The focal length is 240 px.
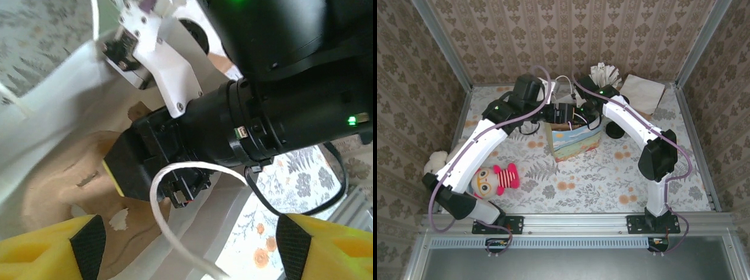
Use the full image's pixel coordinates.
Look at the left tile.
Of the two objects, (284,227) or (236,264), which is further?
(236,264)

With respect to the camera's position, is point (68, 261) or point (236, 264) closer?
point (68, 261)

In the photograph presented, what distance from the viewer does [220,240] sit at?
0.550 feet

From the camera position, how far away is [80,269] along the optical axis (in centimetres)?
7.6

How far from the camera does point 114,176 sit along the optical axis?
0.620 feet

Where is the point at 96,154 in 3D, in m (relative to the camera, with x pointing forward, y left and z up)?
(0.207, 0.078, -0.013)

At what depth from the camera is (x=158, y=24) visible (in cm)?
15.6

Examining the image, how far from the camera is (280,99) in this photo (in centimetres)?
12.9

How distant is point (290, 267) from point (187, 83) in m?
0.134

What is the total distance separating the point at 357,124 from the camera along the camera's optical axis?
0.119 metres

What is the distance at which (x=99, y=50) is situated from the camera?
0.167 metres

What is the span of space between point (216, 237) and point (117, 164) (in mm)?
90

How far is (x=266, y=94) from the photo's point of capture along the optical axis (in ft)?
0.435

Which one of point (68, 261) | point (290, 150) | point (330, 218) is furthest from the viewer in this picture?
point (330, 218)

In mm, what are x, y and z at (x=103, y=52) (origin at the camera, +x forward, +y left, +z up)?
(170, 60, 63)

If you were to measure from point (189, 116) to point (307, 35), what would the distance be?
0.084 metres

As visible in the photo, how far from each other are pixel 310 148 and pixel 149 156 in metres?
0.594

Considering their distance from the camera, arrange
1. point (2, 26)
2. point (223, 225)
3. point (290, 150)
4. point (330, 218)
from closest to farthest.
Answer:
point (290, 150)
point (223, 225)
point (2, 26)
point (330, 218)

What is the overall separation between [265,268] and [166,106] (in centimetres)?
44.3

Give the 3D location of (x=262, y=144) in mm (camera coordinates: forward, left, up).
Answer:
(145, -47, -3)

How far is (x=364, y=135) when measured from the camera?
0.439 feet

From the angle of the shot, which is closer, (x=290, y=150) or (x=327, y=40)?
(x=327, y=40)

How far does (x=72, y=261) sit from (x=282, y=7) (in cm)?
11.4
